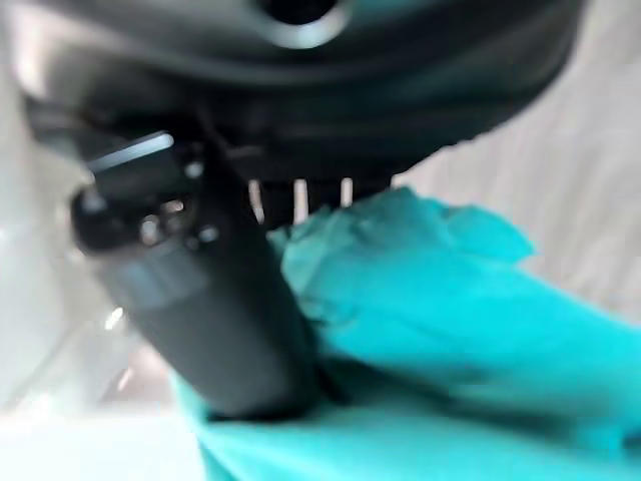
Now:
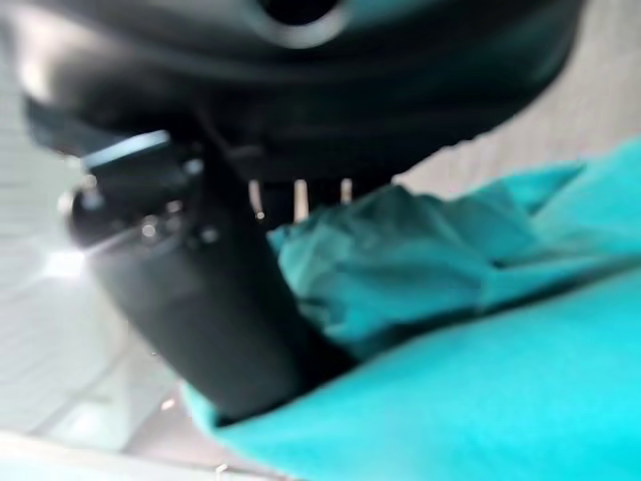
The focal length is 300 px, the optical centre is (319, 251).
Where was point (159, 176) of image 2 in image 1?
on the gripper
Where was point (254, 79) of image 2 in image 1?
on the gripper
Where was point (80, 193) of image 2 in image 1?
on the gripper
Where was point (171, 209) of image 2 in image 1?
on the gripper
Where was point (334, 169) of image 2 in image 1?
on the gripper
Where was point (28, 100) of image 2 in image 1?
on the gripper
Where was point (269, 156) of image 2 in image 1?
on the gripper
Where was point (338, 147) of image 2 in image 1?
on the gripper
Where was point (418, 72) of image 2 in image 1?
on the gripper
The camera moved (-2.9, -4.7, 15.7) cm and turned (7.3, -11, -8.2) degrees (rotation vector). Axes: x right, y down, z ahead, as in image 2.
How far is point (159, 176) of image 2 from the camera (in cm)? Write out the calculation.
In image 1: it moves with the camera, so can't triangulate
Estimated depth: about 5.4 cm
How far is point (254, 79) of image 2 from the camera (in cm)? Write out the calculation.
In image 1: it moves with the camera, so can't triangulate
Estimated depth: about 5.0 cm
